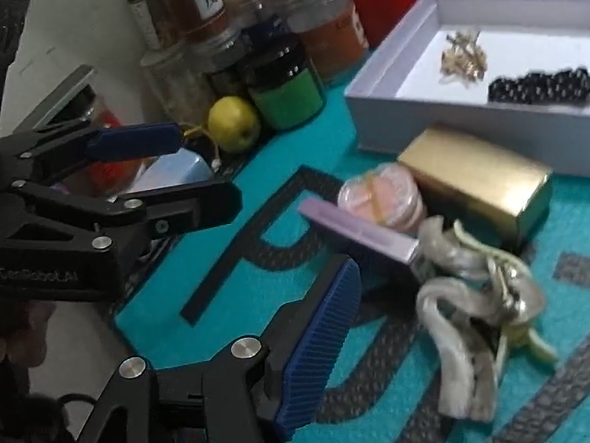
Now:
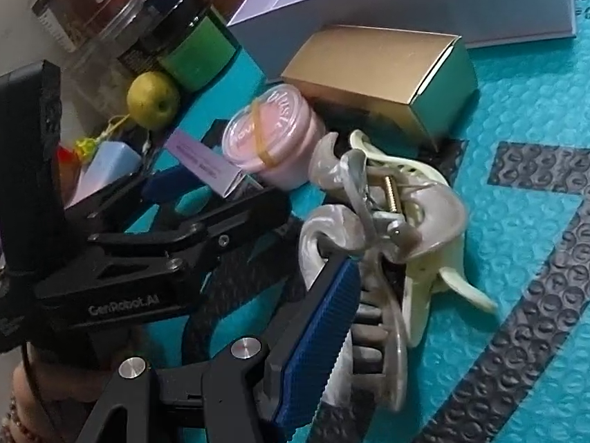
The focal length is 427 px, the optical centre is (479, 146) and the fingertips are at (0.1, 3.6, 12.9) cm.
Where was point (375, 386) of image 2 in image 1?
[473, 405]
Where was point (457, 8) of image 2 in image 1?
[546, 143]
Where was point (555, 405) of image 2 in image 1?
[586, 426]
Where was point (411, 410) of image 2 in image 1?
[490, 424]
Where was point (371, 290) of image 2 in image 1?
[466, 340]
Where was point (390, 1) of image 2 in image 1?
[494, 124]
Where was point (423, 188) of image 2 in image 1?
[517, 277]
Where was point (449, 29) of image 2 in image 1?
[537, 157]
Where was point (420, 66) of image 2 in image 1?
[525, 188]
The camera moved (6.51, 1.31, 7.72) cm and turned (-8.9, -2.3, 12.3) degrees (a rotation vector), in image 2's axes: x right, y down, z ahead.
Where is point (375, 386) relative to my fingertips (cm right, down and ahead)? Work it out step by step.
Same point in image 1: (473, 405)
Lens distortion: too large to triangulate
Depth by eye ≈ 12.9 cm
Right of the camera ≈ -3.7 cm
Down from the camera ≈ 8.4 cm
Offset = (right, down, depth) - fingertips = (-3.7, 8.4, 12.9) - (0.1, 3.6, 12.9) = (-3.8, 4.8, 0.0) cm
Between the fingers? no
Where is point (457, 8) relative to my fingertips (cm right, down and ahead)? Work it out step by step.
Same point in image 1: (546, 143)
Lens distortion: small
Without the rotation = (546, 143) rotated by (8.9, 2.3, -12.3) degrees = (555, 60)
Shift in x = 555 - 457 = 98 px
Pixels from centre = 555 - 479 = 76 px
Depth = (focal length * move right - pixels from centre * move ahead) / shift = (427 * 6.51 - 76 * 7.72) / 98 = (2779.77 - 586.72) / 98 = 2193.05 / 98 = 22.4 cm
Right of the camera ≈ -1.2 cm
Down from the camera ≈ -7.5 cm
Offset = (right, down, depth) - fingertips = (-1.2, -7.5, 22.4) - (0.1, 3.6, 12.9) = (-1.3, -11.1, 9.5) cm
Between the fingers? no
